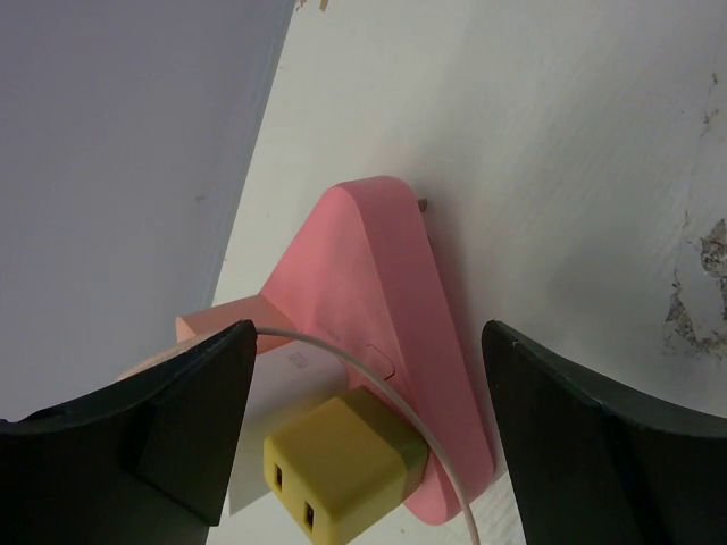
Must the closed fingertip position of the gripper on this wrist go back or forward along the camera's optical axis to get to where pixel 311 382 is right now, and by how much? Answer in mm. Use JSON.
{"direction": "forward", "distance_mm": 24}

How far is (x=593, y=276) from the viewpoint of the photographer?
152 mm

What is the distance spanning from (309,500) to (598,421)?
9.7 cm

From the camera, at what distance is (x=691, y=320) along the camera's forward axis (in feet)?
0.43

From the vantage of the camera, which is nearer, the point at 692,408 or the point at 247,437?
the point at 692,408

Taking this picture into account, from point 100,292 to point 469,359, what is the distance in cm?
28.0

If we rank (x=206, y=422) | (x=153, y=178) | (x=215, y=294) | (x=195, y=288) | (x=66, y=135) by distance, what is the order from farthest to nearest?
(x=195, y=288), (x=215, y=294), (x=153, y=178), (x=66, y=135), (x=206, y=422)

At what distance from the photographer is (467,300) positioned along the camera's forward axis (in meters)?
0.19

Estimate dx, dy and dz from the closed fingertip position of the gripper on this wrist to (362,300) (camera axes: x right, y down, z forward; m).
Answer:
(-0.002, -0.010, 0.018)

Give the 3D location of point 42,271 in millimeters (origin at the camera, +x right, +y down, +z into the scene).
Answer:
(-219, -5, 293)

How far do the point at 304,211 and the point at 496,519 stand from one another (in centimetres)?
18.3

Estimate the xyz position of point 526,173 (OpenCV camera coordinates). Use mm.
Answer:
(57, -40, 166)

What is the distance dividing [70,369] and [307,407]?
0.28 meters

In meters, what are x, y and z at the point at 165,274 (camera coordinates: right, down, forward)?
(-0.164, -0.004, 0.352)

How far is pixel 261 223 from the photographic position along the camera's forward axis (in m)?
0.29

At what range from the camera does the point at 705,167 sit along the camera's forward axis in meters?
0.13

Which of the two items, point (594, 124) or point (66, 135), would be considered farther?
point (66, 135)

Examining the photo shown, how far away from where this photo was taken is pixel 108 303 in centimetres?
33.6

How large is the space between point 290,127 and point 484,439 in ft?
0.66

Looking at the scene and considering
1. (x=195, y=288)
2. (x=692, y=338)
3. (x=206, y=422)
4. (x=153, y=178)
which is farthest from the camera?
(x=195, y=288)

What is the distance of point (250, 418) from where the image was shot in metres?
0.16

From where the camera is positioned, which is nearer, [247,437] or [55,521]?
[55,521]

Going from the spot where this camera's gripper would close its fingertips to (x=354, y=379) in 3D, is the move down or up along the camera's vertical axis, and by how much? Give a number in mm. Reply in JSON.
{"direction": "down", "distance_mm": 22}

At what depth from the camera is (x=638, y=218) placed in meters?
0.14

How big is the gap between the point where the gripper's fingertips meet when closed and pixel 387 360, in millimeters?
18

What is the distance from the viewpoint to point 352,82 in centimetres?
22.7

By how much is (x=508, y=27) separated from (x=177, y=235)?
0.27 meters
